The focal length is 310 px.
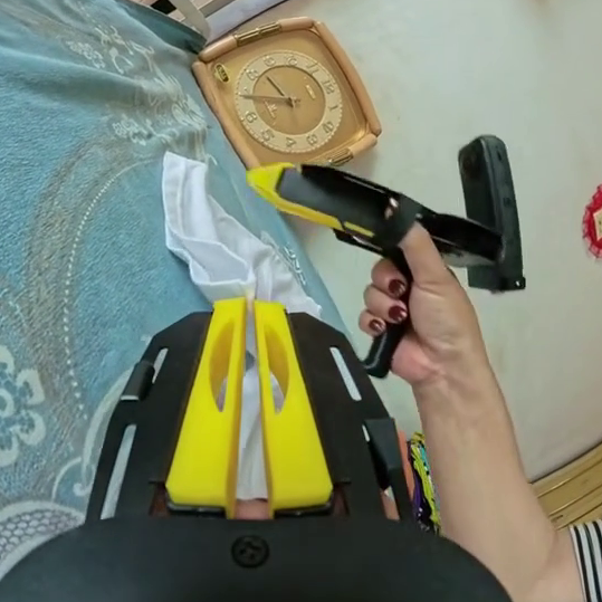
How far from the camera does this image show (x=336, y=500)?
0.06 m

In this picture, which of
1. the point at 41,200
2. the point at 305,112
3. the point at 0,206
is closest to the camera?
the point at 0,206

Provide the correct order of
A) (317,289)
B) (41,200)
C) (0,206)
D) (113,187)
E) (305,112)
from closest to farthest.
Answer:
(0,206) < (41,200) < (113,187) < (305,112) < (317,289)

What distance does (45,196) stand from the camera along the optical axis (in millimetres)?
172

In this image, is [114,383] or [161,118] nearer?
[114,383]

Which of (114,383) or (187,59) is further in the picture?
(187,59)

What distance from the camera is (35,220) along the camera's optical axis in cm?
15.8

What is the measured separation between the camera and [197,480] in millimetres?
59

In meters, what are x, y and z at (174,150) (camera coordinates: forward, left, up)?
(0.412, 0.179, 0.226)

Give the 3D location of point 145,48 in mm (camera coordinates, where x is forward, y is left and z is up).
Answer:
(440, 272, 490)

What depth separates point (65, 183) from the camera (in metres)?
0.20

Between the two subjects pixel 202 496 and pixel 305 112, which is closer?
pixel 202 496

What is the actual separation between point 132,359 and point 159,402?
15.9cm

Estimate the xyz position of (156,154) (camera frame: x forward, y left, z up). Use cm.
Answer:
(36.1, 18.3, 19.6)

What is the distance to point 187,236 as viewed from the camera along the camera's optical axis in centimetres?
33.2

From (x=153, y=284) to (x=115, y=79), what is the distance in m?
0.28

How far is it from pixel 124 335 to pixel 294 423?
0.607 feet

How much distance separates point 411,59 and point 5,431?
4.035ft

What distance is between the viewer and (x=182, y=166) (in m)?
0.38

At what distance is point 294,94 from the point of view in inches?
30.56

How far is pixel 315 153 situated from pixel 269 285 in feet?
1.57

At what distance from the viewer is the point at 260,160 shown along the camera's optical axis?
0.80 meters

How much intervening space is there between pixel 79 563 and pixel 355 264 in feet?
3.78
